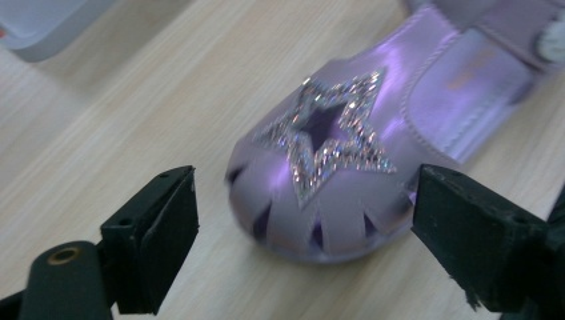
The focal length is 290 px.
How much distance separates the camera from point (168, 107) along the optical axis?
168 mm

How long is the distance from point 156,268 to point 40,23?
221 mm

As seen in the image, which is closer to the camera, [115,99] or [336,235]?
[336,235]

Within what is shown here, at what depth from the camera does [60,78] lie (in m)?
0.19

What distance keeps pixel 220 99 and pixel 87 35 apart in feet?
0.39

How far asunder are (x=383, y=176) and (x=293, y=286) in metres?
0.06

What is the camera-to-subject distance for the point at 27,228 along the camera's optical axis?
15.1 centimetres

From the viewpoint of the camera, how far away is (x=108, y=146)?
0.16 meters

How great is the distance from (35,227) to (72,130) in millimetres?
57

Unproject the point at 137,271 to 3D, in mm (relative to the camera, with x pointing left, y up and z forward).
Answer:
(32, -25, 64)

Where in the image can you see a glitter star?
(333, 134)

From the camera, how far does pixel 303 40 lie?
0.567 feet

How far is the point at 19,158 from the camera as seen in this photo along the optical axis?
168mm

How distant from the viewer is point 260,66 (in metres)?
0.17

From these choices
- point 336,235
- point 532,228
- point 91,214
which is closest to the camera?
point 532,228

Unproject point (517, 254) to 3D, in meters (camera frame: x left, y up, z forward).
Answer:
(-0.050, -0.020, 0.062)

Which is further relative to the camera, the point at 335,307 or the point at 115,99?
the point at 115,99

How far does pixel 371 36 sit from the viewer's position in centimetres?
16.7
